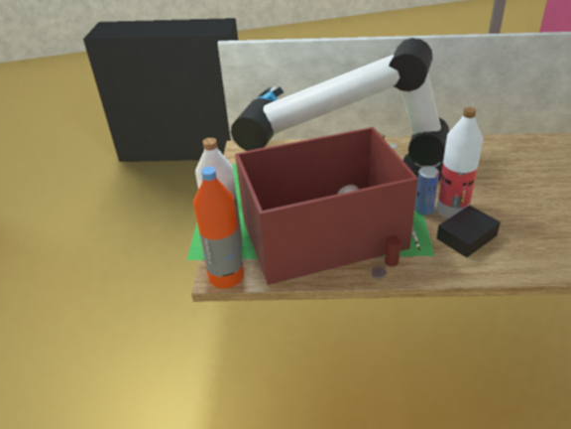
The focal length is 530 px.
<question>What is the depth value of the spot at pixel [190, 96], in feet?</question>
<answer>8.6 feet.</answer>
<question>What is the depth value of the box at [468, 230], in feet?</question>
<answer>4.4 feet.</answer>
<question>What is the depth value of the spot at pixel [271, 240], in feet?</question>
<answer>4.0 feet.</answer>
